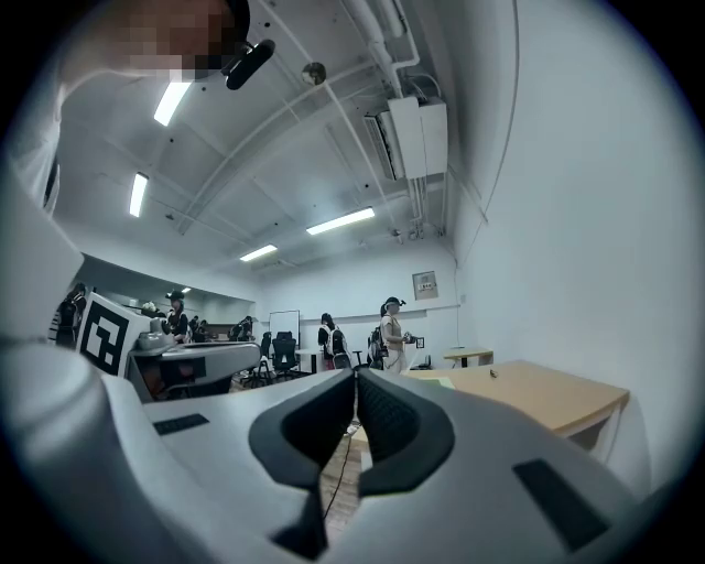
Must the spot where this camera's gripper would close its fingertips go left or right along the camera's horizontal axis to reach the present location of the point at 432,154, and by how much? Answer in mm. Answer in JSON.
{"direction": "right", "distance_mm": 893}

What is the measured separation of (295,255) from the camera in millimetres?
4493

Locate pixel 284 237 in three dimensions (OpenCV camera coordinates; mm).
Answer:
(-1701, -1147, 3801)

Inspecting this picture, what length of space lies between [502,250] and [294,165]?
9.645ft

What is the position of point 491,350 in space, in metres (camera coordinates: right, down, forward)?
(1.672, 0.811, 1.603)

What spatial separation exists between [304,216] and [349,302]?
220.5 centimetres

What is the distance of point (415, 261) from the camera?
3510 millimetres

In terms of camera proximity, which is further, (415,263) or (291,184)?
(415,263)

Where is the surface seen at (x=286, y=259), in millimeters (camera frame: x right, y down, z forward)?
(-1953, -721, 4582)

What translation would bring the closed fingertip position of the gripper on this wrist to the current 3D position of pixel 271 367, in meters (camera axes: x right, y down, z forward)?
(-1.718, 1.677, 2.934)

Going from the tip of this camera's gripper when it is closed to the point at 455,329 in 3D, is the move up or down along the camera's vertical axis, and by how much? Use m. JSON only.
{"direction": "down", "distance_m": 0.828}

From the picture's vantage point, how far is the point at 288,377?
3636 millimetres

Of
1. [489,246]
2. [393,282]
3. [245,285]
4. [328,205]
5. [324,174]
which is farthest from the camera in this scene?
[245,285]

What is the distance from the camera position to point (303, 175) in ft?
7.854

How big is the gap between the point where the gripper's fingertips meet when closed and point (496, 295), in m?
2.040

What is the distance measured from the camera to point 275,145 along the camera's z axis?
5.762ft

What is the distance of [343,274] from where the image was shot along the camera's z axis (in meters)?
4.164

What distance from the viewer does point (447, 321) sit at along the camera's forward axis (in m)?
2.973

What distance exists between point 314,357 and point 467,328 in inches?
123.78

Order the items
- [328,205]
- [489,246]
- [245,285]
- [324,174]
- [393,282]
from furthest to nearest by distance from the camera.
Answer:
1. [245,285]
2. [393,282]
3. [328,205]
4. [324,174]
5. [489,246]

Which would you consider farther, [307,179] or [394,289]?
[394,289]

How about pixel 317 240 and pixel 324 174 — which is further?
pixel 317 240

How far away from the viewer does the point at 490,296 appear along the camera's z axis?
5.296 feet

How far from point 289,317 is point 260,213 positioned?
278.3 cm

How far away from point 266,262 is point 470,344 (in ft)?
18.378

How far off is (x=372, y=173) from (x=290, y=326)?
4065 millimetres

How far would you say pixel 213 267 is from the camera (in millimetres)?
3899
